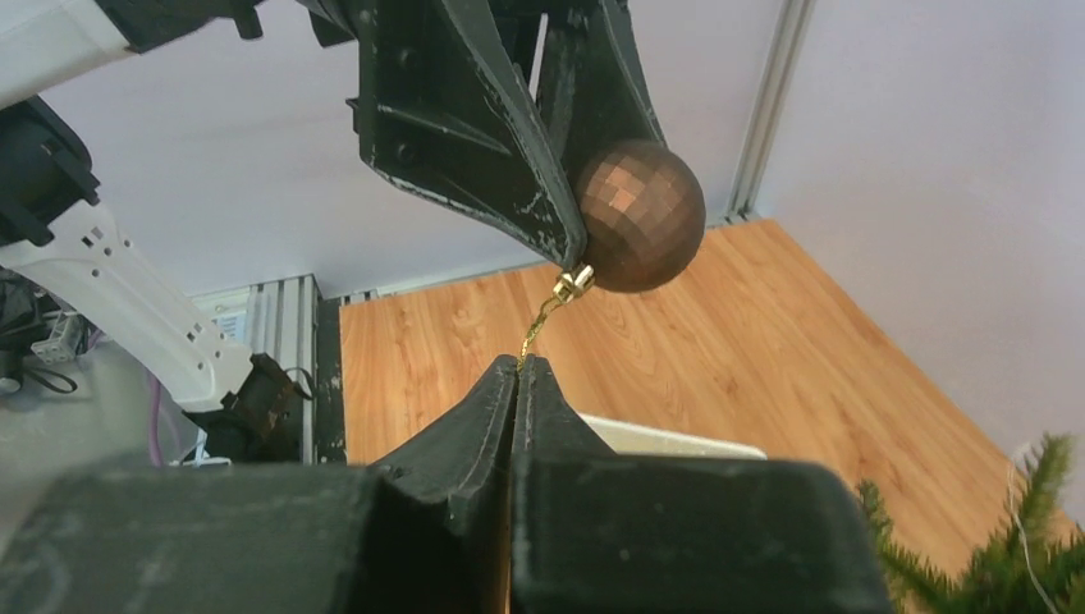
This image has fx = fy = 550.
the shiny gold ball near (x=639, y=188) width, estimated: 3.5cm.
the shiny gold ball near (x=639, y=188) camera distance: 15.4cm.
